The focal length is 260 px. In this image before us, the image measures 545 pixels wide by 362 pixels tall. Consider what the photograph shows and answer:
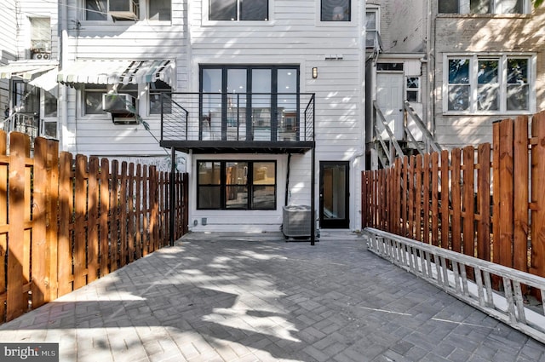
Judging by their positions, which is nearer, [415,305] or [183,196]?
[415,305]

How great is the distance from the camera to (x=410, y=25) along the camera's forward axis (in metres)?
10.9

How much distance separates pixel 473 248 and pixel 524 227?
86 cm

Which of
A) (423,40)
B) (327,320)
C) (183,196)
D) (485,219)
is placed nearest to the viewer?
(327,320)

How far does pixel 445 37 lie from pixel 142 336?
12519 mm

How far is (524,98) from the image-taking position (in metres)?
9.72

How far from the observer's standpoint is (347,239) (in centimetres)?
789

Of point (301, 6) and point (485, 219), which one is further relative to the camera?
point (301, 6)

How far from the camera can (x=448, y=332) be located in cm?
290

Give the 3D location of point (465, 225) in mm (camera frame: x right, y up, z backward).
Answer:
(3149, -723, -4297)

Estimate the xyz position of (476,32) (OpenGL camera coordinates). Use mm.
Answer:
(7514, 5459, -9695)

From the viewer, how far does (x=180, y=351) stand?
2.55 metres

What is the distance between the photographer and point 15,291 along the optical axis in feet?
10.2

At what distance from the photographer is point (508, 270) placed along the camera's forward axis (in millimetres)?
3002

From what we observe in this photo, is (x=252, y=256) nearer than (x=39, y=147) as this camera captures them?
No

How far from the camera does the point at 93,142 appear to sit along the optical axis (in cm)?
927

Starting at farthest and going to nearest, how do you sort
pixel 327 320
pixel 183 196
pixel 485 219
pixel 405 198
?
pixel 183 196 → pixel 405 198 → pixel 485 219 → pixel 327 320

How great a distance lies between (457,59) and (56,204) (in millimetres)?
12647

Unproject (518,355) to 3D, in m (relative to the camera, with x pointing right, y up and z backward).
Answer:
(2.32, -1.65, -2.49)

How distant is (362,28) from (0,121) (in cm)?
1304

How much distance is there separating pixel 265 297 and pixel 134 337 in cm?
170

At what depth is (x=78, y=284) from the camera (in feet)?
13.4

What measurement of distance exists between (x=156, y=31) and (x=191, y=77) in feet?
6.79
